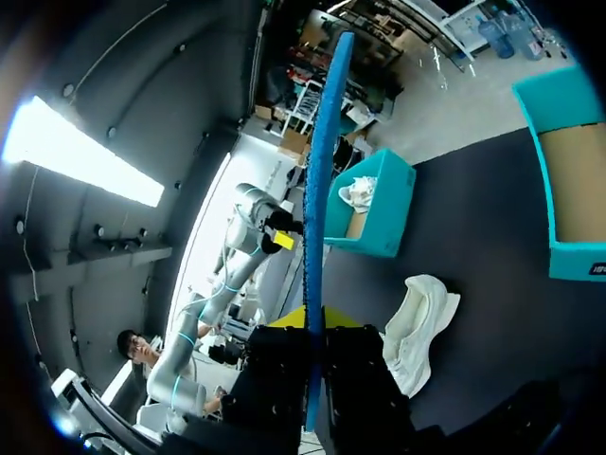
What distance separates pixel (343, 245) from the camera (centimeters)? Relative to the camera, pixel (343, 245) sits at a depth of 69.5 cm.
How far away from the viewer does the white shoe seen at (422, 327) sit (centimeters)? The estimated depth of the white shoe seen at (422, 327) from the camera is 28.1 cm.
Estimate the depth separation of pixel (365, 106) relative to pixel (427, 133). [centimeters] Behind pixel (427, 133), at a greater camera distance, sits pixel (365, 106), by 100.7 cm.
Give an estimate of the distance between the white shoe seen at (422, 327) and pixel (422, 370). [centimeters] The Euclidean distance from the white shoe seen at (422, 327) to pixel (422, 370) measures 10.6 cm.
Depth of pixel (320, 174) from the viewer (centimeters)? Pixel (320, 174) appears at a camera distance of 7.1 cm.
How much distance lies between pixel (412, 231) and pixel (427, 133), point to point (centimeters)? distance from pixel (412, 231) to pixel (427, 133) is roughly 183.5 cm
